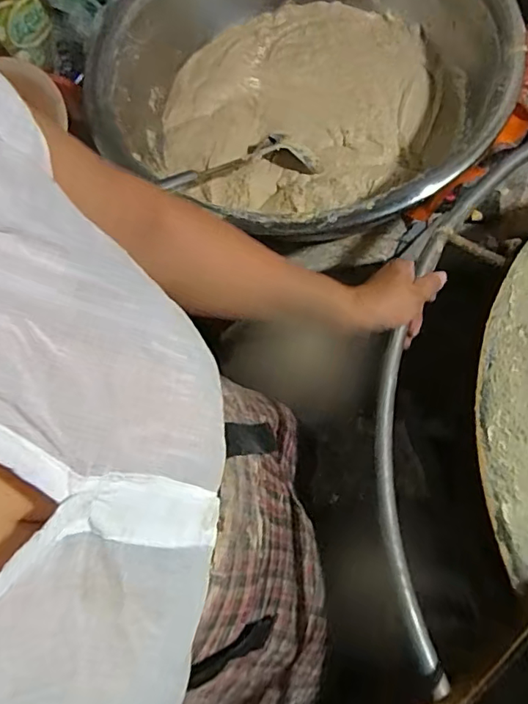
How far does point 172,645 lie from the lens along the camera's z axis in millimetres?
243

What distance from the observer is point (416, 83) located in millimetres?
784

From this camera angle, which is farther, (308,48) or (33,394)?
(308,48)

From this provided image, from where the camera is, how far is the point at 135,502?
0.248m

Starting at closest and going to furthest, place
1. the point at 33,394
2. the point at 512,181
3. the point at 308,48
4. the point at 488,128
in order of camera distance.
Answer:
the point at 33,394 → the point at 488,128 → the point at 512,181 → the point at 308,48

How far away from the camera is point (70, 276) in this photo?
0.244 metres

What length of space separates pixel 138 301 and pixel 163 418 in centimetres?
5.8

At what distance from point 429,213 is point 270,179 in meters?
0.248

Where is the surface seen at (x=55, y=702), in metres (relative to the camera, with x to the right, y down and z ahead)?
(-0.065, 0.112, 0.208)

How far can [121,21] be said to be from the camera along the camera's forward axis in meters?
0.804

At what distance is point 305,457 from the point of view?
52.91 inches

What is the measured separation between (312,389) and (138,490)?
43.58 inches

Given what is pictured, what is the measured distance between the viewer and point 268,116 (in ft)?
2.712

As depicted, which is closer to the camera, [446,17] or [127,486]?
[127,486]

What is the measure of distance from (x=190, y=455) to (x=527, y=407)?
1.078 ft

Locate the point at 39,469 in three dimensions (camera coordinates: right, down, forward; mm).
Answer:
(-79, 39, 219)

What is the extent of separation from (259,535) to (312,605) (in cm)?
21.2

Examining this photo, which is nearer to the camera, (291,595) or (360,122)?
(291,595)

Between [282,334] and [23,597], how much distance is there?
1.158 metres

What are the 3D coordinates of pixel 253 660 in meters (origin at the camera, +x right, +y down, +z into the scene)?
(-0.001, 0.267, 0.528)

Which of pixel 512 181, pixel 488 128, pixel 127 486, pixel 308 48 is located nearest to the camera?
pixel 127 486

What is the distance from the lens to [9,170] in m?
0.232

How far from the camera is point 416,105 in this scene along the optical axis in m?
0.775
